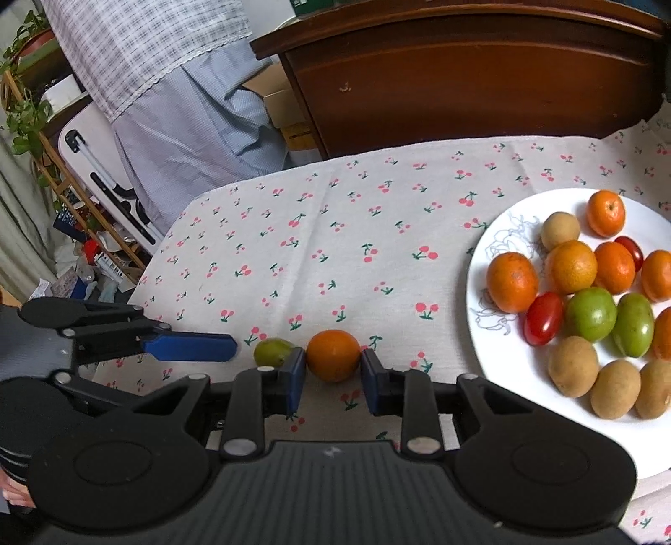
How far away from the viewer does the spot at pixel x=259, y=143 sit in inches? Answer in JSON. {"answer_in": 22.8}
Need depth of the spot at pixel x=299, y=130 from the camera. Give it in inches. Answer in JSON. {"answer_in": 21.3}
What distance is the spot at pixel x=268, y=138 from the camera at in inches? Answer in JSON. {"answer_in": 22.8}
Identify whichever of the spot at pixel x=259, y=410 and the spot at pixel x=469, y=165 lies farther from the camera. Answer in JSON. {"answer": "spot at pixel x=469, y=165"}
